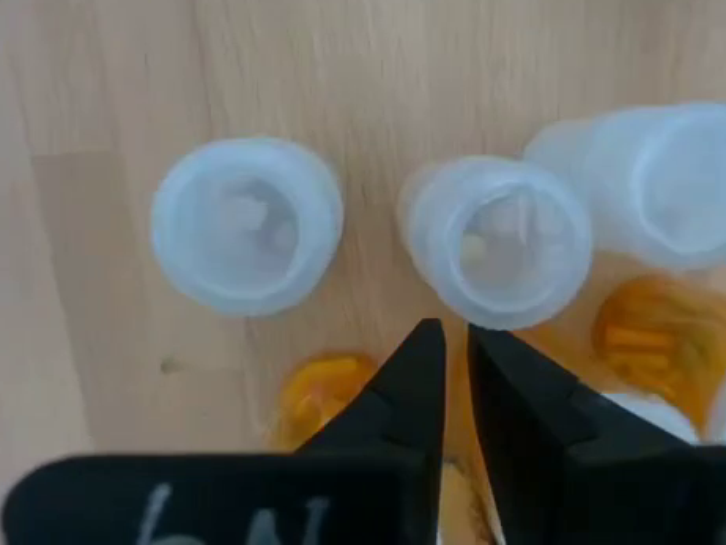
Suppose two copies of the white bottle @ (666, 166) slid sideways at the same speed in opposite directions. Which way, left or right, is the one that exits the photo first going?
Right.
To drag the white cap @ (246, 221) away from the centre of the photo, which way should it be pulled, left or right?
Left.
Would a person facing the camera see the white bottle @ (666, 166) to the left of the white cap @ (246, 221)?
Yes.
